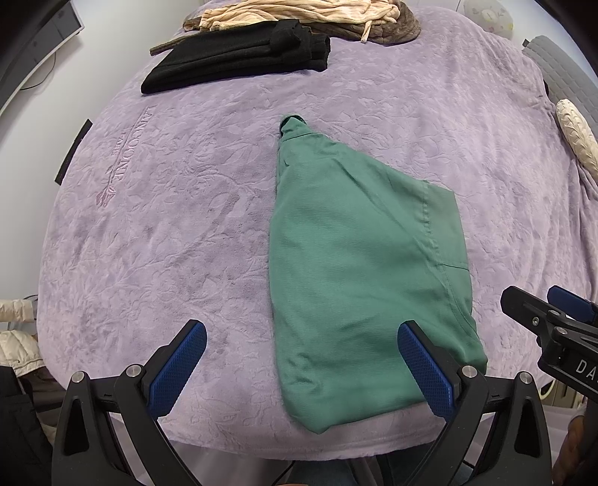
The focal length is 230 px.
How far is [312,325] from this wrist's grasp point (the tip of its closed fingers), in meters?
0.080

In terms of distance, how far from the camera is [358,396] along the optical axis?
18.8 cm

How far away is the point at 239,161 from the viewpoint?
30.3cm

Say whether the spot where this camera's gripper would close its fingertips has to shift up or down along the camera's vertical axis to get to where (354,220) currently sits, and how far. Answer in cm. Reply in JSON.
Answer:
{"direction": "up", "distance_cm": 6.9}

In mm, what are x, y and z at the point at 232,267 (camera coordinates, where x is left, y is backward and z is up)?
(77, -261, -16)

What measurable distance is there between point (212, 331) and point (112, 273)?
7.16 inches

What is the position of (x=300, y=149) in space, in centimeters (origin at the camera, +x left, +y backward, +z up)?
(-0.2, -25.9, 12.6)

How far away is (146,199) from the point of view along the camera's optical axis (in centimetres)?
28.6

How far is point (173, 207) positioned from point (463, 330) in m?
0.398

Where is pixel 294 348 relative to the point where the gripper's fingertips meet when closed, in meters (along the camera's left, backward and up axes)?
(0.004, -0.067, -0.052)

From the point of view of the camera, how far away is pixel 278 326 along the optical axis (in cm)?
21.1

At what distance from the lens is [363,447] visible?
0.644 ft

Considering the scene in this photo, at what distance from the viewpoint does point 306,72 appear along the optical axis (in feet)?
1.223

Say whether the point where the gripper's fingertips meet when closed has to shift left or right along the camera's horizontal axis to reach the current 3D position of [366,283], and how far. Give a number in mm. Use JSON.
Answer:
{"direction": "right", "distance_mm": 66}

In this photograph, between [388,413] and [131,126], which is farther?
[131,126]

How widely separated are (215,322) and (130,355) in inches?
5.49

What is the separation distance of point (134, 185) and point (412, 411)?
0.516 m

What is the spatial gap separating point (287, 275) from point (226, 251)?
0.303 feet

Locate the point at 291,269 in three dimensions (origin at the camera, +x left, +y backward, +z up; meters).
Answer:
(0.007, -0.221, -0.015)

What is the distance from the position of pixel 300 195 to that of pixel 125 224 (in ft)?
0.880

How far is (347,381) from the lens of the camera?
0.631ft

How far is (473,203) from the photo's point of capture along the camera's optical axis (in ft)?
0.993

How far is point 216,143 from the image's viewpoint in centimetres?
31.3

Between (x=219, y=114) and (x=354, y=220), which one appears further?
(x=219, y=114)
